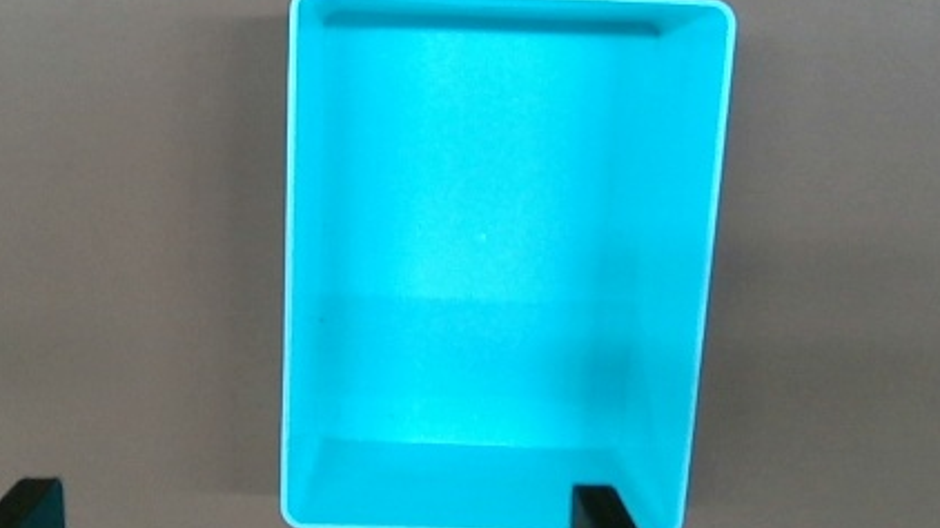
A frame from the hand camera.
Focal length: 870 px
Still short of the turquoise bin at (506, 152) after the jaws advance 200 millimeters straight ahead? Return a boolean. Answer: true
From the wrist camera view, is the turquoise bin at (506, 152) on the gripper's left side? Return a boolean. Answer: false
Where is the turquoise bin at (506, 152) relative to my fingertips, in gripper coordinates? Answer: 97 millimeters right, 36 millimeters up and 409 millimeters forward
